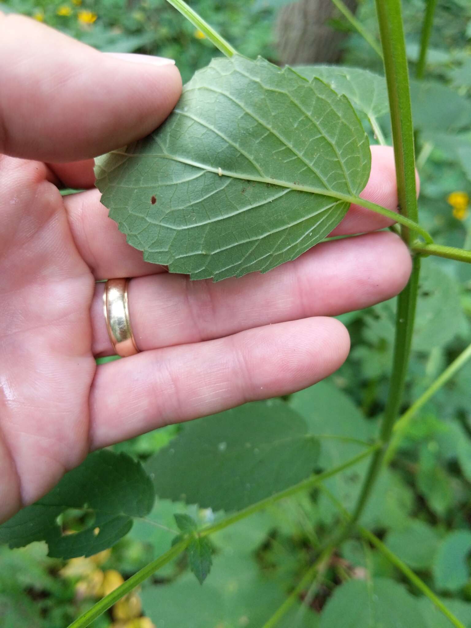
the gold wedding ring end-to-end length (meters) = 0.023
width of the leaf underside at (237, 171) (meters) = 0.046
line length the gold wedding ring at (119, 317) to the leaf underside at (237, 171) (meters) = 0.063
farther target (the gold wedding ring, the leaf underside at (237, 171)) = gold wedding ring
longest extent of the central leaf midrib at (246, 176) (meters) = 0.054
